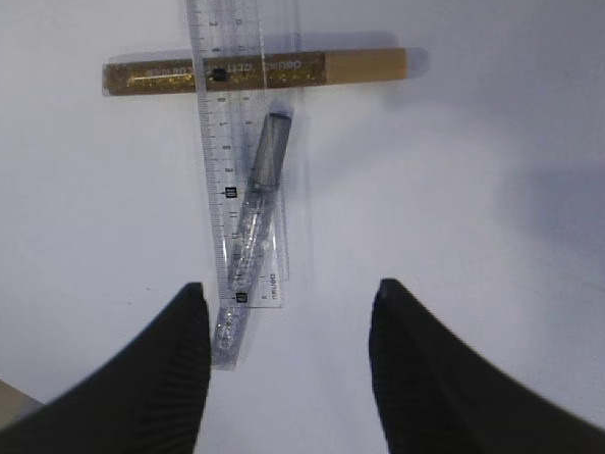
Operator: To point my fingers straight at the gold glue pen at (313, 68), up or down in my image? Tell me briefly.
Robot: Up from the camera's view.
Operator: Within 4cm, is the end effector aimed at the silver glue pen at (263, 186)?
Robot: yes
Operator: Which side would I find the gold glue pen at (313, 68) on relative to my fingers, left or right? Tell me briefly.
Robot: My answer: right.
